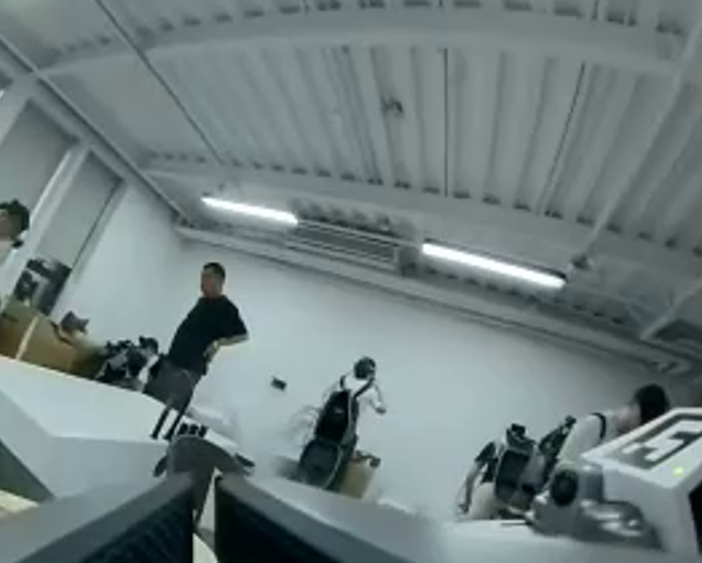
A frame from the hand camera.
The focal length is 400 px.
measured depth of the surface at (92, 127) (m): 3.5
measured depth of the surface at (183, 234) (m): 4.8
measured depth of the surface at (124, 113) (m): 3.4
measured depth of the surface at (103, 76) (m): 2.9
